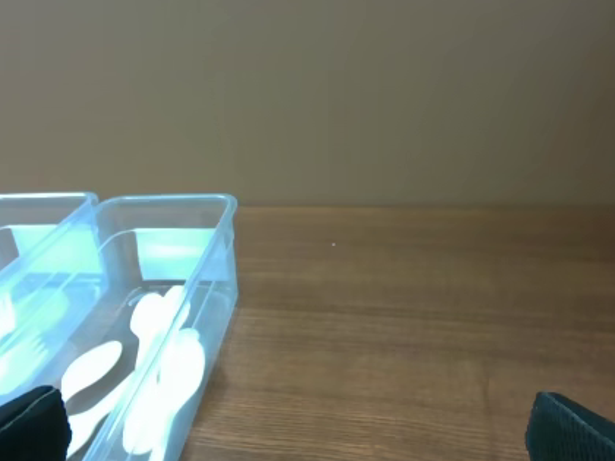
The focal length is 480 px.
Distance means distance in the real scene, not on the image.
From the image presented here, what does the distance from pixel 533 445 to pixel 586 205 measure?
1.971 ft

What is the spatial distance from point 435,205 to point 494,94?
0.153 meters

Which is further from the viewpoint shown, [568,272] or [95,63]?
[95,63]

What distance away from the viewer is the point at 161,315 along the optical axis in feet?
1.361

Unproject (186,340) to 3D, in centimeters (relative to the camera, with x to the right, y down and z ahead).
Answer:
(-8.2, 7.4, 31.7)

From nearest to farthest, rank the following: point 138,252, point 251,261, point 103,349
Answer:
point 103,349, point 138,252, point 251,261

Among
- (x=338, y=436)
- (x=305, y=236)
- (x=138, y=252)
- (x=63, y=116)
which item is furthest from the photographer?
(x=63, y=116)

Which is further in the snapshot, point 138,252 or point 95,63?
point 95,63

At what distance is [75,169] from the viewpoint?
0.672 metres

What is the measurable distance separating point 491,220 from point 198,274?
15.66 inches

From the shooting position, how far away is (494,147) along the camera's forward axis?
1.913ft

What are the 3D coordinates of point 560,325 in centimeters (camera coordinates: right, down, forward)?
(21.1, 8.0, 39.9)

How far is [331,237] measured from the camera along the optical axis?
1.839 feet

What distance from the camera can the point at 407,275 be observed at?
47.7cm

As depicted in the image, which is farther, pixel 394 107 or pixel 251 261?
pixel 394 107

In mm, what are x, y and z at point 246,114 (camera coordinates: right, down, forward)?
(-77, -146, 602)

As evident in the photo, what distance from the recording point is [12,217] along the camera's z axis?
0.472 metres

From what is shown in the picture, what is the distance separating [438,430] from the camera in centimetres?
31.0

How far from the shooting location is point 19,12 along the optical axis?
572 millimetres

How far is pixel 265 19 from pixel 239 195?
0.230m

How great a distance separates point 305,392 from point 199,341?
0.086m

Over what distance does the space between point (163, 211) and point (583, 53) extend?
1.558 feet

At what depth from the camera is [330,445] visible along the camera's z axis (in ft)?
0.993
